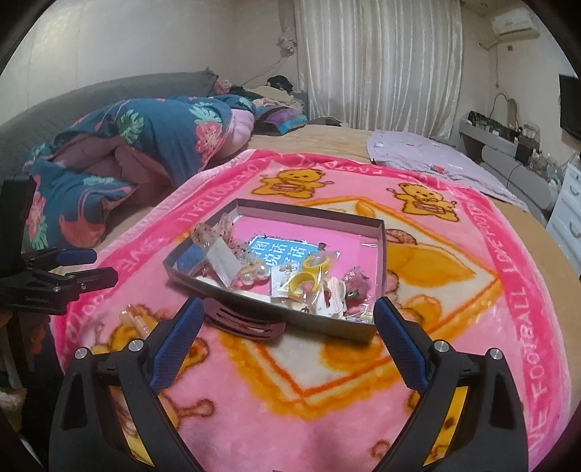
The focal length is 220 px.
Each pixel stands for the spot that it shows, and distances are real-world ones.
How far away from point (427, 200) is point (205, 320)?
0.599 metres

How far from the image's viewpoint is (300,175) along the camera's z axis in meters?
0.651

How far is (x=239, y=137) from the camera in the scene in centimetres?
86.5

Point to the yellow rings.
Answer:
(305, 281)

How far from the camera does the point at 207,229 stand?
35.6 cm

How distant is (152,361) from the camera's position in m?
0.062

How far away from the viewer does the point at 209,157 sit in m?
0.627

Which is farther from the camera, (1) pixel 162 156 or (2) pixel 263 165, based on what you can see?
(2) pixel 263 165

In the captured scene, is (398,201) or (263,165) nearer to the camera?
(398,201)

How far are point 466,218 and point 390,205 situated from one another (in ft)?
0.745

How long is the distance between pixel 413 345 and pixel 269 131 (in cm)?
140.3

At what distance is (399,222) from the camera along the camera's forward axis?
43.7 centimetres

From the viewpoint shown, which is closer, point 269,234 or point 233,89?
point 269,234

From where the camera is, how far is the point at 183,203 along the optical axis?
1.772 ft

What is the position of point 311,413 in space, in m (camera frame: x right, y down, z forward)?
(0.022, 0.166, 0.162)

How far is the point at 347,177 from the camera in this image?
63.8 cm

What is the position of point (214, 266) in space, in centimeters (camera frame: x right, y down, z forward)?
(-10.7, 4.0, 31.0)

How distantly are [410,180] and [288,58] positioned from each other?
256.1cm
